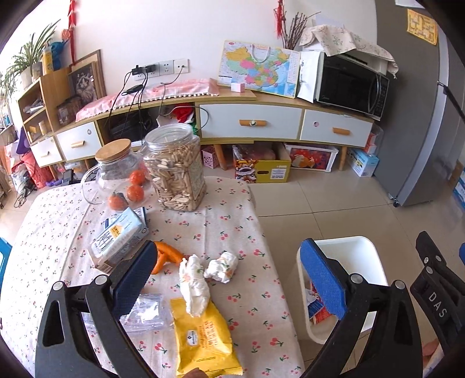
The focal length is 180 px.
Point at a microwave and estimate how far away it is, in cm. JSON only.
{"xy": [352, 83], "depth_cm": 57.0}
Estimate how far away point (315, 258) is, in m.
0.086
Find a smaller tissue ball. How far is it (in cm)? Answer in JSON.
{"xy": [222, 266], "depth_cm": 23.9}
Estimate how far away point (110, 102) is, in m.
0.687
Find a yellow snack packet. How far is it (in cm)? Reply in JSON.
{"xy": [203, 334], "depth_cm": 16.9}
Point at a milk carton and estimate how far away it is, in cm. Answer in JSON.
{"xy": [119, 235], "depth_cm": 24.8}
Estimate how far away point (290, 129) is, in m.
0.798
